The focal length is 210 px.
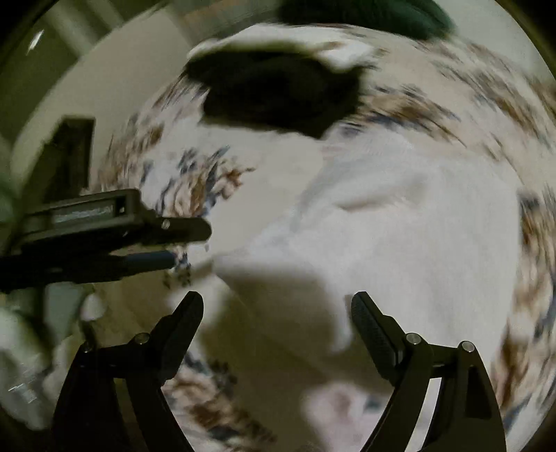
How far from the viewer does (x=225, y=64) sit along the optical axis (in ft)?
0.763

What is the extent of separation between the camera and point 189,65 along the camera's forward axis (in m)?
0.265

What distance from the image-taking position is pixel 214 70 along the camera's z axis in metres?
0.248
